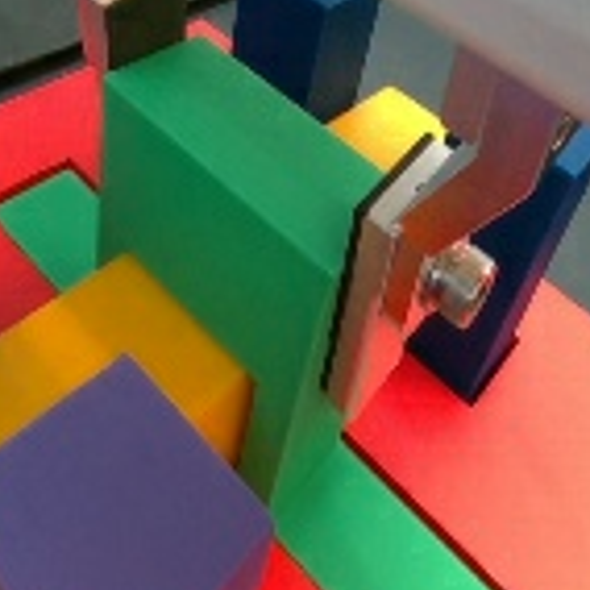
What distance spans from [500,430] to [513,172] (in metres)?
0.103

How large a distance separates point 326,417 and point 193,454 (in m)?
0.068

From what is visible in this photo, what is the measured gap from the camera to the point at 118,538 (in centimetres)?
7.4

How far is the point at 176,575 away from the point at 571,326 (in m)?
0.180

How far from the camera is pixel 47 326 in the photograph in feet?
0.417

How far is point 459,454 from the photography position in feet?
0.578

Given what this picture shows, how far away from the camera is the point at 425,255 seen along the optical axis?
0.351ft

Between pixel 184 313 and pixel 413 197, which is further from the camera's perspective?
pixel 184 313

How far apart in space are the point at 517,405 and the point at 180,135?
117mm

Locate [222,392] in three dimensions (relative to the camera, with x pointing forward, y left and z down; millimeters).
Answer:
(130, 15, 15)

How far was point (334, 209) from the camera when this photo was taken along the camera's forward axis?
0.409 feet

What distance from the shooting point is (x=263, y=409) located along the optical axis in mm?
134

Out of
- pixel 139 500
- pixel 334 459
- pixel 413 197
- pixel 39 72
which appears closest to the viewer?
pixel 139 500

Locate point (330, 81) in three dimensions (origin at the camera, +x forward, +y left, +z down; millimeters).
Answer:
(198, -9, -46)

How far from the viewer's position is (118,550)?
73 millimetres

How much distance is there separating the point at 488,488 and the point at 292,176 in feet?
0.280

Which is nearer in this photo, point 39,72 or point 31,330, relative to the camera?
point 31,330

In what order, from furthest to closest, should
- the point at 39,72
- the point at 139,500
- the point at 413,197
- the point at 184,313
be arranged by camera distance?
the point at 39,72
the point at 184,313
the point at 413,197
the point at 139,500

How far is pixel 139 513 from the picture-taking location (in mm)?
76

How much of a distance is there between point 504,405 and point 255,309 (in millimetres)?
96

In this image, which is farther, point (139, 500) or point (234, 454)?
point (234, 454)

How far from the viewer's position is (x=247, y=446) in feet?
0.468

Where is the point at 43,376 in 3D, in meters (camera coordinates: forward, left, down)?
(0.119, 0.048, 0.011)
